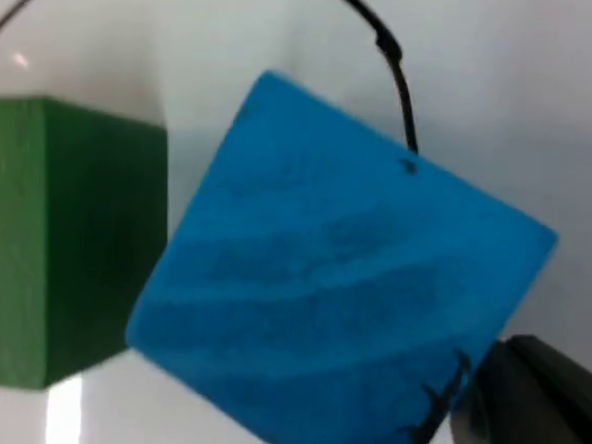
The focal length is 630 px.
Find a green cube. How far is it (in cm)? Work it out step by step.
Position in the image: (49, 189)
Endpoints: (47, 99), (47, 385)
Size in pixels = 385 − 99 = 286 px
Physical size ≈ 4.8 cm
Distance = focal length × physical size / size in pixels = 630 × 4.8 / 286 = 10.6 cm
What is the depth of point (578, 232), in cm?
13.0
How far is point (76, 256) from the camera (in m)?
0.114
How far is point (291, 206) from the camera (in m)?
0.091
